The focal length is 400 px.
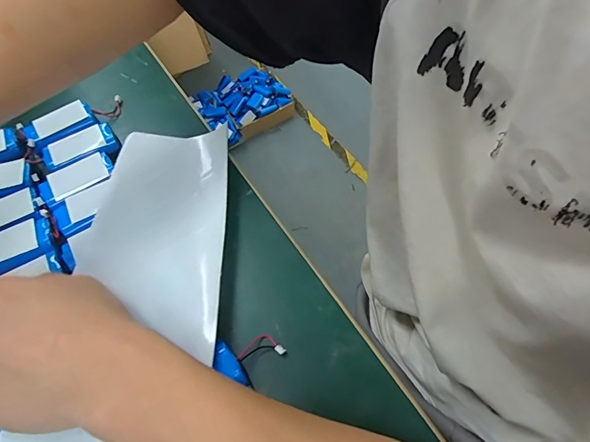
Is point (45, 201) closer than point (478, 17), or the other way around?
point (478, 17)

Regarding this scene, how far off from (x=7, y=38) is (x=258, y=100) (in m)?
1.056

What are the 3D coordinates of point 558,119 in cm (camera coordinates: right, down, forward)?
(12.0, -4.7, 18.2)

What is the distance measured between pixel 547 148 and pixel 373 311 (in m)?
0.329

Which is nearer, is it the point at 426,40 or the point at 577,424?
the point at 426,40

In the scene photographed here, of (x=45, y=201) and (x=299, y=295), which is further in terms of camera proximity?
(x=45, y=201)

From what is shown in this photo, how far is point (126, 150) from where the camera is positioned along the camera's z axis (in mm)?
376

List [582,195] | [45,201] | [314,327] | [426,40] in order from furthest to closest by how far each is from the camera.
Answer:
1. [45,201]
2. [314,327]
3. [426,40]
4. [582,195]

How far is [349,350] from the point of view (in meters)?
0.297

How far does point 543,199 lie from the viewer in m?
0.208

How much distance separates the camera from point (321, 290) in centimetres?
32.0

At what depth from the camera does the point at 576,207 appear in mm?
193

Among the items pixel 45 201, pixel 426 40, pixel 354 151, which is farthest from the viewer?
pixel 354 151

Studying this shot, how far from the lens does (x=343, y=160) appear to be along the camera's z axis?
1.241m

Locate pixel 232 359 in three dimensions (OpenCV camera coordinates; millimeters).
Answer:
(-44, 97, 281)

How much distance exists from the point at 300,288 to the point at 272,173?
0.933 metres

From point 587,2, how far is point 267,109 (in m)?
1.146

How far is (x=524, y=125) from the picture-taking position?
7.90 inches

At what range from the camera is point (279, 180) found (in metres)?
1.218

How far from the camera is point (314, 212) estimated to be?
1.159 meters

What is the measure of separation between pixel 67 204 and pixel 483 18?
347 millimetres

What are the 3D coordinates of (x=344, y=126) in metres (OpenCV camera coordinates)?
(0.159, -0.304, 1.284)

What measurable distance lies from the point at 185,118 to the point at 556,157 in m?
0.370
